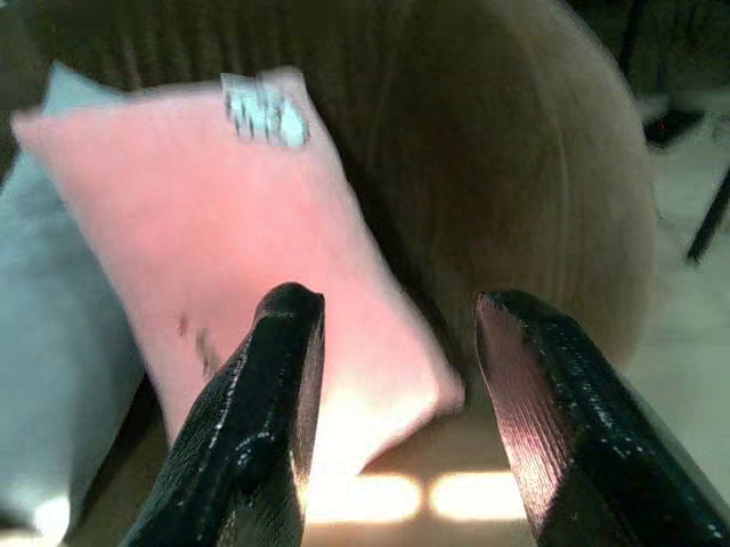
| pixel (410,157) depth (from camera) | 48.1 cm |
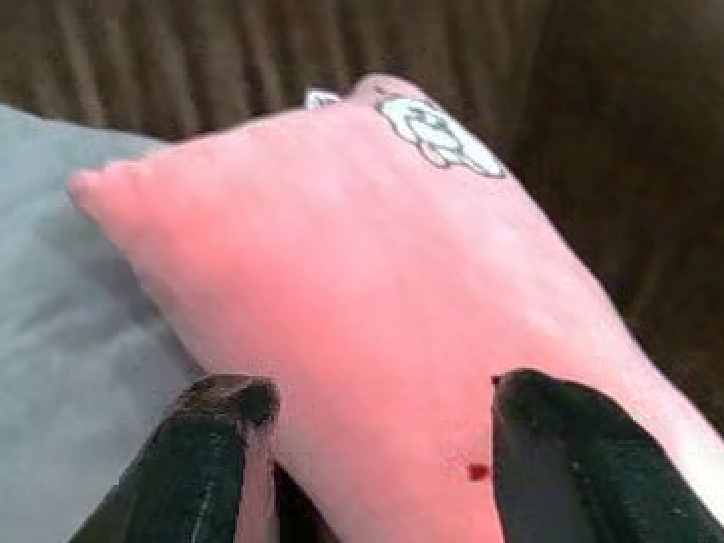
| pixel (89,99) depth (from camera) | 55.5 cm |
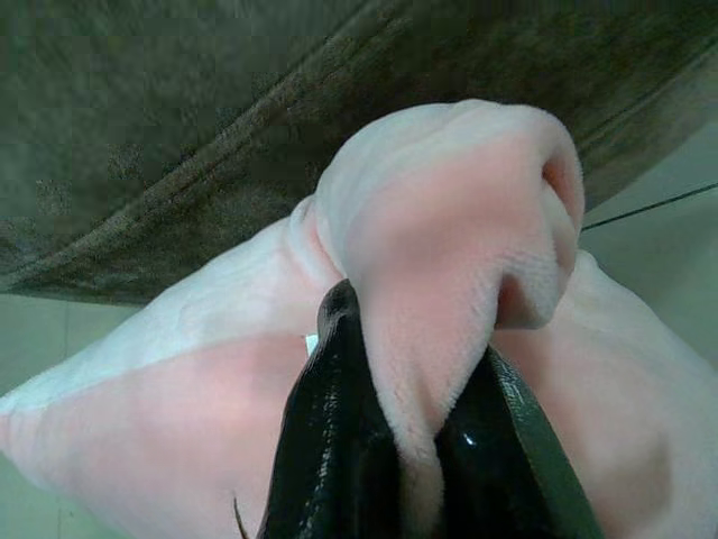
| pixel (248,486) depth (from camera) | 10.8 cm |
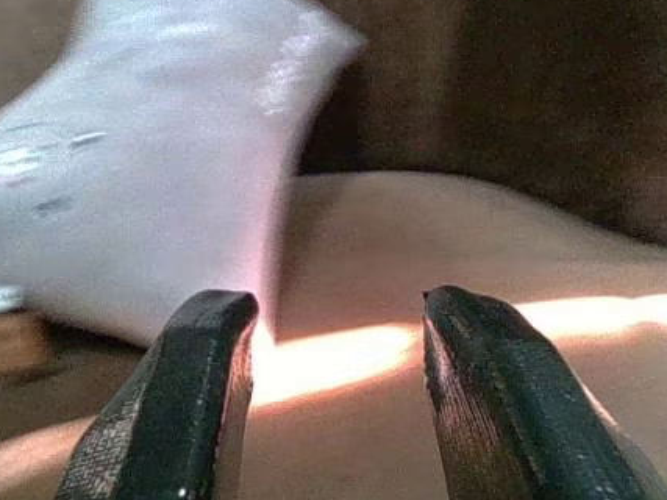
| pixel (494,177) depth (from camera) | 75.7 cm |
